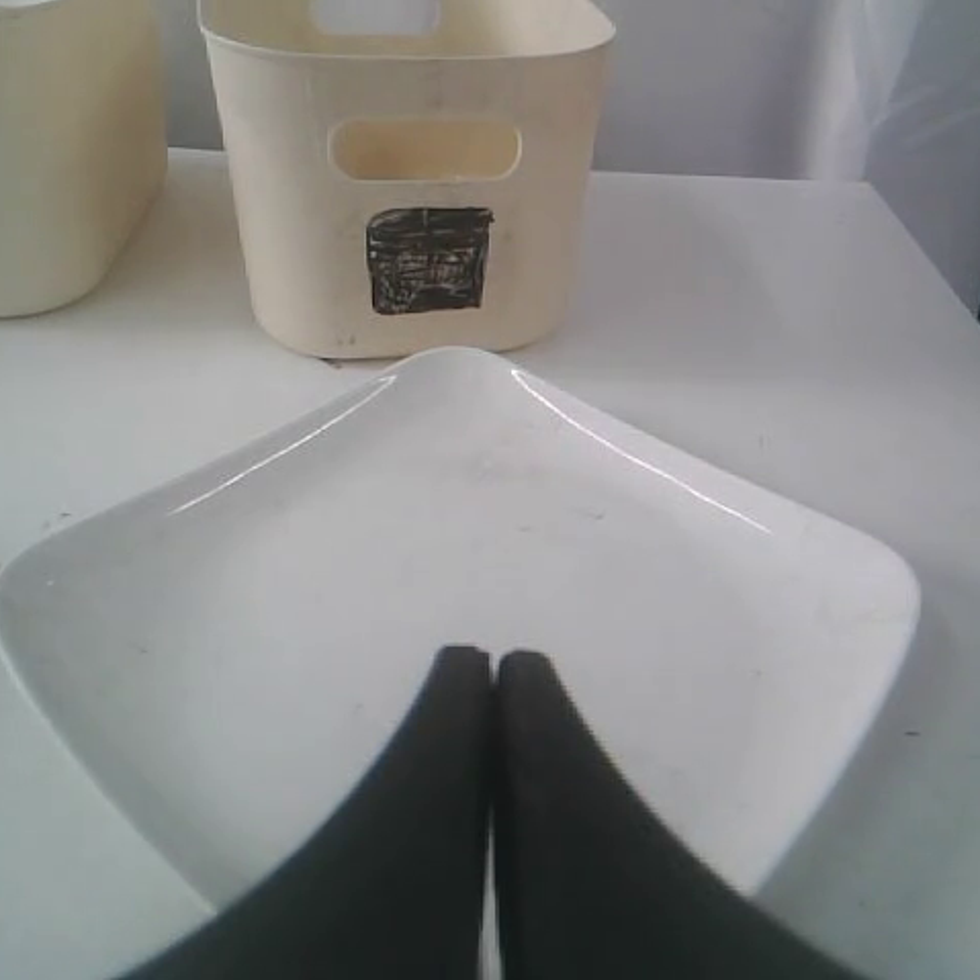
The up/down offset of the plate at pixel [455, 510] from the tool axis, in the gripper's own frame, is 0.10 metres down.
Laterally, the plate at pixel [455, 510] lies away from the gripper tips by 0.01 metres to the left.
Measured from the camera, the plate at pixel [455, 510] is 0.41 metres away.
